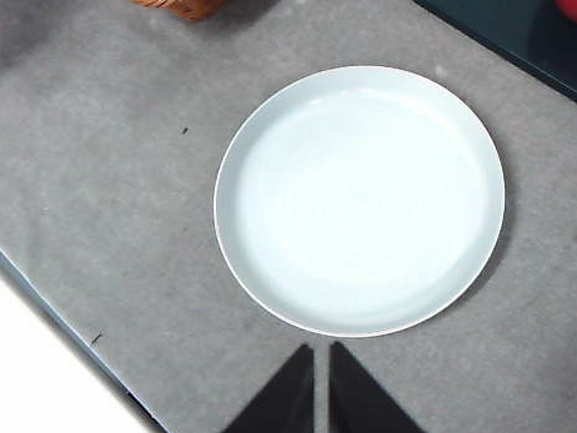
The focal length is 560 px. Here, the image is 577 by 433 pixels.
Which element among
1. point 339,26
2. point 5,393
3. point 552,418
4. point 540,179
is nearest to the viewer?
point 552,418

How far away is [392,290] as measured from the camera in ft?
1.133

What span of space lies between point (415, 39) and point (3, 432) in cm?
38.4

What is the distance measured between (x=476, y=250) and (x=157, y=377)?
21.5 cm

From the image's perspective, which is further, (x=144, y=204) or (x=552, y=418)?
(x=144, y=204)

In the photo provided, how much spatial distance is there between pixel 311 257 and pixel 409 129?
0.362 feet

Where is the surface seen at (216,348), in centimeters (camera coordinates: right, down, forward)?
(-4.6, 8.4, 36.0)

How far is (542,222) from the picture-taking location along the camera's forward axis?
1.128 feet

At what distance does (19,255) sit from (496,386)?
0.332 metres

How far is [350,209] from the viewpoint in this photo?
0.370 m

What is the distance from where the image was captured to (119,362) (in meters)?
0.371

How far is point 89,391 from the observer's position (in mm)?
366

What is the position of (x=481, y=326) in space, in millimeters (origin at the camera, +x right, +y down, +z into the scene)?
(115, 66, 331)

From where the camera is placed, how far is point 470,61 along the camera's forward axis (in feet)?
1.287

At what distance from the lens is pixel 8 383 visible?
0.379m

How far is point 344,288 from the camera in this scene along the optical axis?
0.352 m

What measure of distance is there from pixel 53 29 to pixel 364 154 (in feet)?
0.940

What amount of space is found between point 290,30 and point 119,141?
154 millimetres

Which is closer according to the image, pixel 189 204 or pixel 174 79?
pixel 189 204

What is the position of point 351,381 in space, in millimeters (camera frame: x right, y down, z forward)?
(11, 30, 101)

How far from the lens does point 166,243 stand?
0.393 meters

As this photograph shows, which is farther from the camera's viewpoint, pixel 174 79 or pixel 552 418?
pixel 174 79

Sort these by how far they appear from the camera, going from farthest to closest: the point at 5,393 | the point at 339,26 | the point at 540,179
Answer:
the point at 339,26 → the point at 5,393 → the point at 540,179
